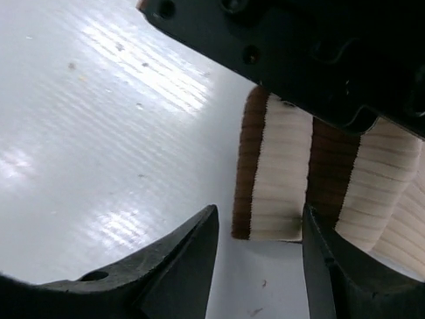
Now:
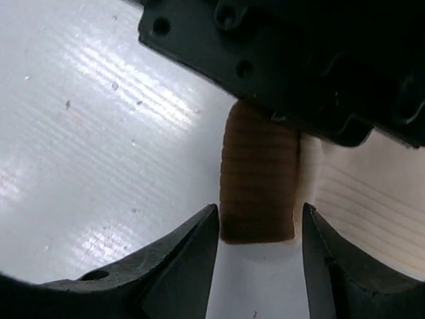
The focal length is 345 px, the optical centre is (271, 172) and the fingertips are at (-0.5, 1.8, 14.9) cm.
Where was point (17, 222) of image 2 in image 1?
[25, 187]
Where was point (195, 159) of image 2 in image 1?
[203, 124]
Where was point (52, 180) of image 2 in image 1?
[57, 143]
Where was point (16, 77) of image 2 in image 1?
[17, 37]
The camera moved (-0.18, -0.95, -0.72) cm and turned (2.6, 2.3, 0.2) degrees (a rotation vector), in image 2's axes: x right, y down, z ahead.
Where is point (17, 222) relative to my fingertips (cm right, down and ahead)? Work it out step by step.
In image 1: (25, 187)
Lens distortion: small
With the camera's turn undone = (25, 187) rotated by (-2.6, -2.3, -0.2) degrees = (3, 204)
Shift in y = 204 - 222 = -18 px
Pixels from centre = 204 - 172 = 32 px
Depth = (focal length * move down - pixels from centre * move ahead) / shift = (345 * (-0.95) - 32 * (-0.72)) / (-18) = (-327.75 - (-23.04)) / (-18) = -304.71 / (-18) = 16.9 cm
Right of the camera: about -12.6 cm
Down from the camera: about 2.5 cm
From the fingertips = (right, down, depth) - fingertips = (-12.6, 2.5, 16.9) - (-0.5, 1.8, 14.9) = (-12.1, 0.7, 2.0) cm
Would the fingertips close on that exact spot? no
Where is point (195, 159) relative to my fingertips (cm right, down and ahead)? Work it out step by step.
In image 1: (203, 124)
Lens distortion: small
With the camera's turn undone = (203, 124) rotated by (-2.6, -2.3, -0.2) degrees = (189, 140)
Shift in y = 140 - 159 = -19 px
Pixels from centre = 140 - 172 = -32 px
Depth = (focal length * move down - pixels from centre * move ahead) / shift = (345 * (-0.95) - (-32) * (-0.72)) / (-19) = (-327.75 - 23.04) / (-19) = -350.79 / (-19) = 18.5 cm
Right of the camera = (x - centre x) * depth / focal length = (195 - 271) * 18.5 / 345 = -4.1 cm
Down from the camera = (y - centre y) * depth / focal length = (159 - 172) * 18.5 / 345 = -0.7 cm
From the fingertips = (right, down, depth) - fingertips = (-4.1, -0.7, 18.5) - (-0.5, 1.8, 14.9) = (-3.6, -2.5, 3.6) cm
Would the fingertips close on that exact spot? no
